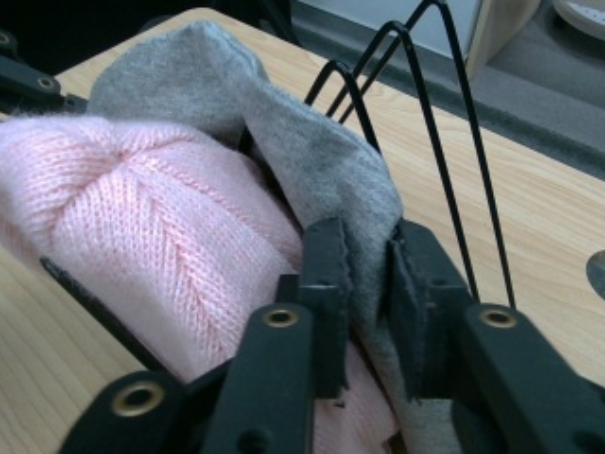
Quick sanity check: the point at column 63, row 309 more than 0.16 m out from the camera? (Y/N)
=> Y.
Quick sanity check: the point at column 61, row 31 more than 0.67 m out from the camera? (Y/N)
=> Y.
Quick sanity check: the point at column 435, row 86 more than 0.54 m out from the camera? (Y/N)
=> Y.
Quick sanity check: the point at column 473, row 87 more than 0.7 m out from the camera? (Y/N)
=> Y.
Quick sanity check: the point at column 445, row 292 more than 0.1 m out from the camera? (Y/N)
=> N.
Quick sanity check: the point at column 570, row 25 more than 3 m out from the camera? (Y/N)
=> N.
